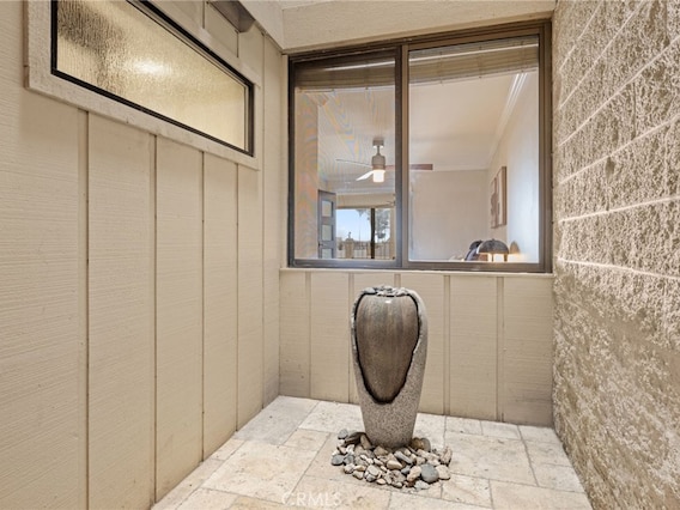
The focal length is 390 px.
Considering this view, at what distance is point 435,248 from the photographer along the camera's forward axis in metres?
2.40

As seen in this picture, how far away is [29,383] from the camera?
107cm

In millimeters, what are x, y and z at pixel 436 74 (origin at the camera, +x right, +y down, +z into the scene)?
(592, -1107, 2405)

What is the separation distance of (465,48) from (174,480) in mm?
2677

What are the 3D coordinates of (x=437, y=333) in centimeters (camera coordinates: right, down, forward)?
(57, 46, 229)

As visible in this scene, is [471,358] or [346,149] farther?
[346,149]

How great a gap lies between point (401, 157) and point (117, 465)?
2028 mm

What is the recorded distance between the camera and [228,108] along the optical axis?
6.66 ft

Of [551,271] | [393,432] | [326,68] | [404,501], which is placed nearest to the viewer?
[404,501]

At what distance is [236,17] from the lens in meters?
1.99

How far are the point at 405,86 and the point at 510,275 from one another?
128cm

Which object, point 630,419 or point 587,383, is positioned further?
point 587,383

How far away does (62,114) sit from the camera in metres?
1.15

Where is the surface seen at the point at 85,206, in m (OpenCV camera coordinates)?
(-0.79, -0.15, 1.23)

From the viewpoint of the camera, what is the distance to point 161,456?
60.6 inches

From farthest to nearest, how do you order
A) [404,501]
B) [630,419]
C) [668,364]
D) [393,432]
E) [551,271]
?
[551,271]
[393,432]
[404,501]
[630,419]
[668,364]

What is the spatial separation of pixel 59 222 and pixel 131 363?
553 mm

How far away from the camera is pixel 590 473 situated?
1500 mm

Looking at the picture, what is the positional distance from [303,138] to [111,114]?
1503mm

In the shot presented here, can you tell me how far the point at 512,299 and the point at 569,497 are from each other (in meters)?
0.96

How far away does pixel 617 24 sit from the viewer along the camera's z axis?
4.06ft

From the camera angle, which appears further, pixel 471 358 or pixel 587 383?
pixel 471 358

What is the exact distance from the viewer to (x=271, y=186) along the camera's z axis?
242 centimetres
